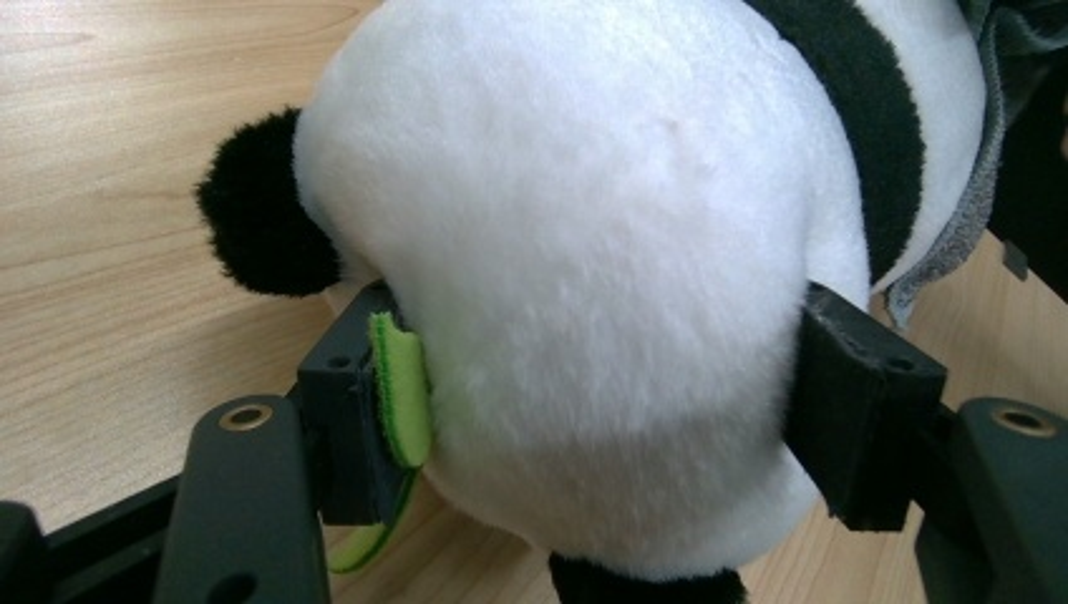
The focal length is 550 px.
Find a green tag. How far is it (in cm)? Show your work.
Position in the image: (401, 388)
Edge pixels: (392, 313), (413, 470)
Size in pixels = √((413 - 392)² + (470 - 313)²) = 158 px
True size ≈ 2.3 cm
Distance from the camera = focal length · true size / size in pixels = 550 · 2.3 / 158 = 8.0 cm
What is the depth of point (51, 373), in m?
0.116
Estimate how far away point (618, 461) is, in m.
0.073
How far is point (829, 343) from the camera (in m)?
0.073
